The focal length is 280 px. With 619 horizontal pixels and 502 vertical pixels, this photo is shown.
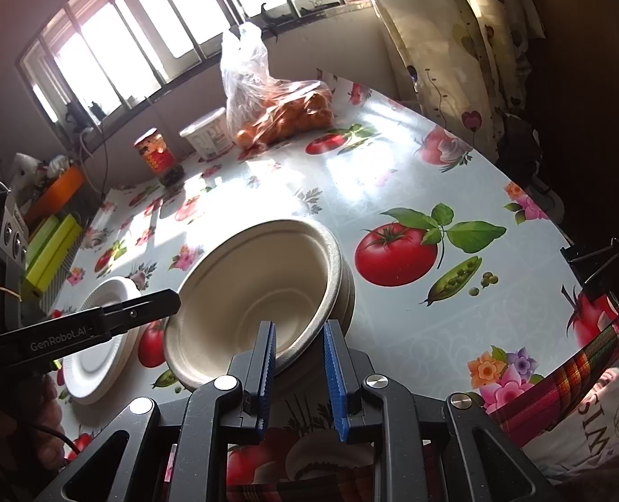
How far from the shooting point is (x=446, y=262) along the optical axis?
0.636 ft

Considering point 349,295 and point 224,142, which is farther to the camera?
point 224,142

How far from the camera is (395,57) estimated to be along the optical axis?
0.59 metres

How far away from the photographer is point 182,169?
59.7 centimetres

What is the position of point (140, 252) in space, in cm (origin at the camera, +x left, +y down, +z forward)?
(28.6, 0.1, 40.8)

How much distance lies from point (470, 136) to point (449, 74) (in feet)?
0.43

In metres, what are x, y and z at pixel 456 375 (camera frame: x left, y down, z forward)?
(-0.089, 0.074, 0.137)

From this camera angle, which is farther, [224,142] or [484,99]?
[224,142]

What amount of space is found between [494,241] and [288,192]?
0.25m

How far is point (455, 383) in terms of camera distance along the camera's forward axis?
134mm

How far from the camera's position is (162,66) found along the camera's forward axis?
0.62 meters

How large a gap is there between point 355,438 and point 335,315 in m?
0.07

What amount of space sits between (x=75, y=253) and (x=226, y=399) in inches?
33.95

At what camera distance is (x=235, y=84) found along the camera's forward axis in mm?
448

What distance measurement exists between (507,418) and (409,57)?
0.59 m

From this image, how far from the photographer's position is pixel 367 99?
43.5 cm

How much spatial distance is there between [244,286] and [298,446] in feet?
0.40

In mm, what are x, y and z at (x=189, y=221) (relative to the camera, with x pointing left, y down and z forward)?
(186, -46, 401)

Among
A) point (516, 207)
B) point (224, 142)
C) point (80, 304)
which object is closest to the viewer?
point (516, 207)

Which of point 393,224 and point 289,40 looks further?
point 289,40

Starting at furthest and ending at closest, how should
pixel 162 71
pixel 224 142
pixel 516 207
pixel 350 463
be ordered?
pixel 162 71, pixel 224 142, pixel 516 207, pixel 350 463

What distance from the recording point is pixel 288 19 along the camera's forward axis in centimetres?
56.2

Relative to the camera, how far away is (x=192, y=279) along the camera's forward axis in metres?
0.20
